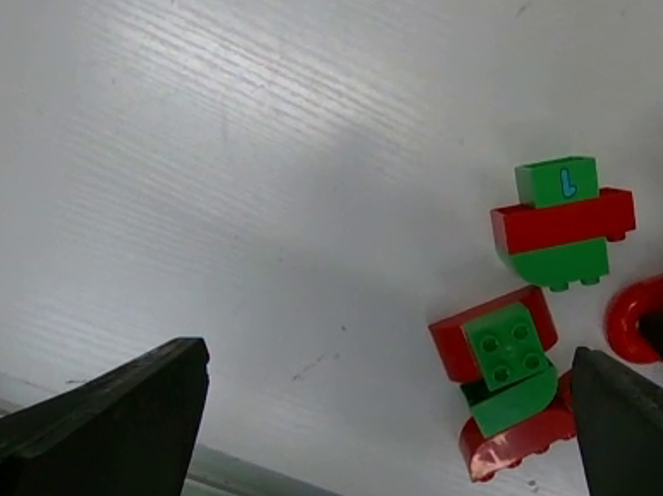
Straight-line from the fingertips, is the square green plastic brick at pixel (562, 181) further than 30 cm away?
Nope.
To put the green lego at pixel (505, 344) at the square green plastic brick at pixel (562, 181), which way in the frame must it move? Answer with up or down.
up
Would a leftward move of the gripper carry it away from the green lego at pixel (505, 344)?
Yep.
